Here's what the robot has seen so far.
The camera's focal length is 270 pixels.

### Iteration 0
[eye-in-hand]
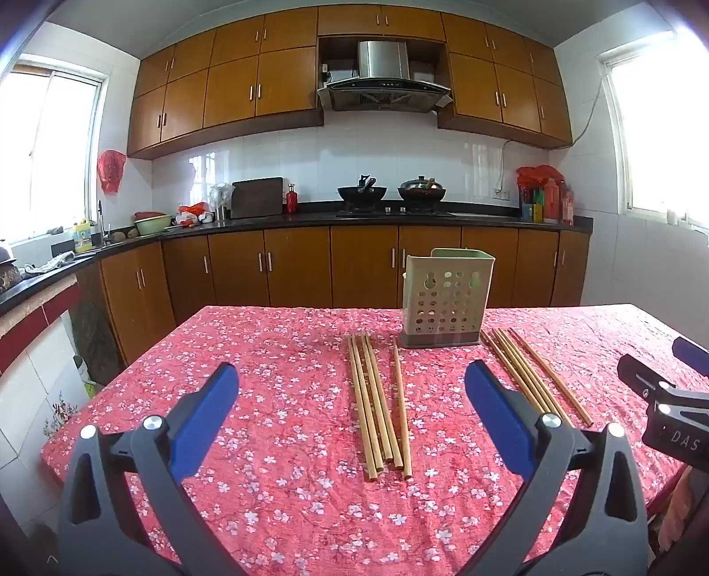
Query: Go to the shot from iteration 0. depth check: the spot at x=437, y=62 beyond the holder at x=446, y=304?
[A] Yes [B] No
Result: A

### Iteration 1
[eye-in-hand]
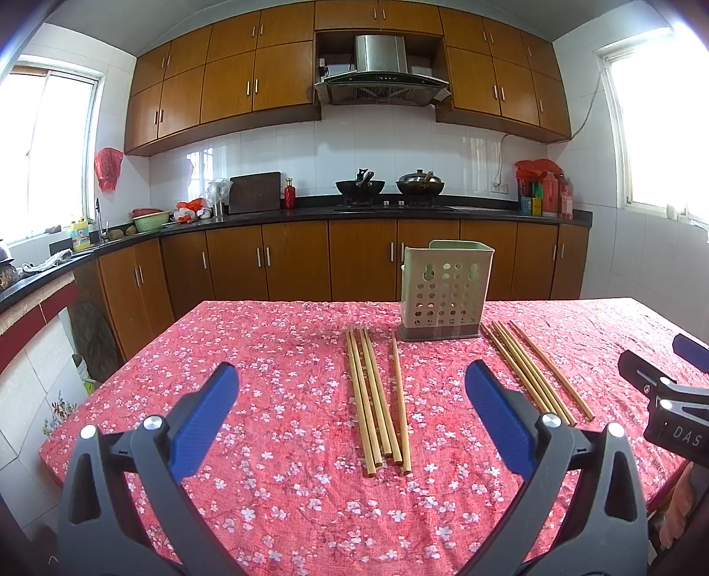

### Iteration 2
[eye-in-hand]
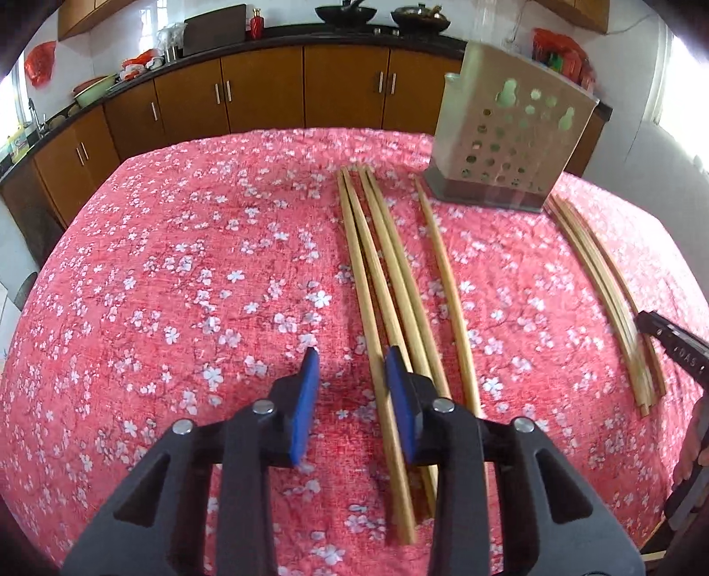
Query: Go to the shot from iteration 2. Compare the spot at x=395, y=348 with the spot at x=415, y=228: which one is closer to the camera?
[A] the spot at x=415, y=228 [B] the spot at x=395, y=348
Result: B
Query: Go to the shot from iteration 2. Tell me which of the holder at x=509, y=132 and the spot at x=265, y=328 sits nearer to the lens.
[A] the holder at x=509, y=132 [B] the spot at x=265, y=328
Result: B
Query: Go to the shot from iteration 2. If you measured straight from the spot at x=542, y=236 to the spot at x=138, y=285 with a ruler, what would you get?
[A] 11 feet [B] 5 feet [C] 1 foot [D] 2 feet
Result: C
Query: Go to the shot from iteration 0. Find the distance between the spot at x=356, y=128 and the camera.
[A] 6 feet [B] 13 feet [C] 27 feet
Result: A
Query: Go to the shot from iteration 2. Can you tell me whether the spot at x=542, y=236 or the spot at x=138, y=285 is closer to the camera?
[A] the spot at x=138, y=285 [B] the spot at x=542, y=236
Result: A
